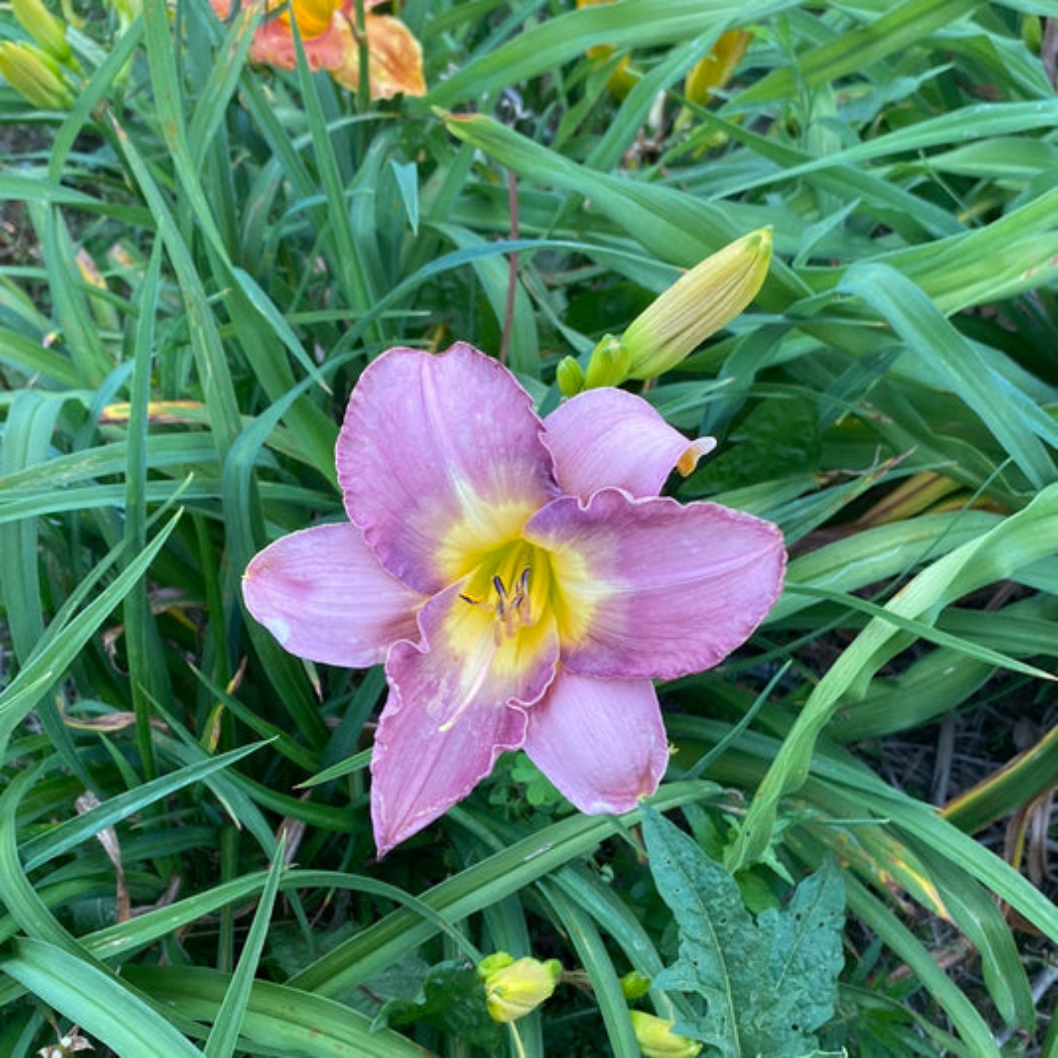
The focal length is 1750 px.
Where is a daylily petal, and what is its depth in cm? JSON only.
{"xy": [658, 582], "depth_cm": 45.8}
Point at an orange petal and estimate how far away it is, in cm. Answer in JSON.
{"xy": [386, 60], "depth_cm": 63.1}
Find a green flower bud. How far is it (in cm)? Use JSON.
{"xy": [697, 304], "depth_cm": 47.8}
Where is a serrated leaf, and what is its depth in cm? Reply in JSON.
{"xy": [747, 951], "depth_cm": 46.3}
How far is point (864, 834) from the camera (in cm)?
53.6
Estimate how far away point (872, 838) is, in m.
0.533
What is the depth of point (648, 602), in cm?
46.2
